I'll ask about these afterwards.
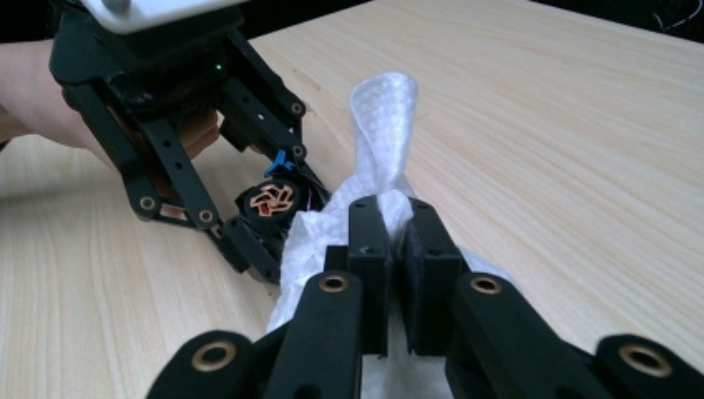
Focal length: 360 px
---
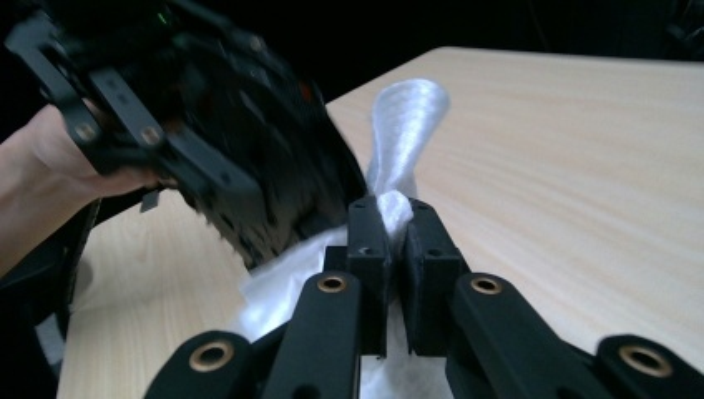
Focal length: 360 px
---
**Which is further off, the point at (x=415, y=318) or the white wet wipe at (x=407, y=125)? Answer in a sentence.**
I think the white wet wipe at (x=407, y=125).

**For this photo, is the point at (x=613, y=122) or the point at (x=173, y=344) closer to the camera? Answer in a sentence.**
That would be the point at (x=173, y=344).

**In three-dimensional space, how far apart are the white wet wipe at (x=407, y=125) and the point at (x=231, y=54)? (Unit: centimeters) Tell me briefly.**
Best guess: 9.2 cm.

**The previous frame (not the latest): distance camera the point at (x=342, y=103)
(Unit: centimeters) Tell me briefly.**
Roughly 31.9 cm.

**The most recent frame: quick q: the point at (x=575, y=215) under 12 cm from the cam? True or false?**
false

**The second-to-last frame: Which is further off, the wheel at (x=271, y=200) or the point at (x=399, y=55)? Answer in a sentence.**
The point at (x=399, y=55) is the farther one.

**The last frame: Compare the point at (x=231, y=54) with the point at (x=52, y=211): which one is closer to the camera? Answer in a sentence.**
The point at (x=231, y=54) is closer.

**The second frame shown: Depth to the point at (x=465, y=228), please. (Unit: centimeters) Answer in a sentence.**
The point at (x=465, y=228) sits about 26.4 cm away.

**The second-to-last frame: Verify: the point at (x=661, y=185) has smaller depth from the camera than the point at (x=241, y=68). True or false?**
false

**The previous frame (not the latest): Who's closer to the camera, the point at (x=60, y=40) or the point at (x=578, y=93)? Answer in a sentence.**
The point at (x=60, y=40) is nearer.

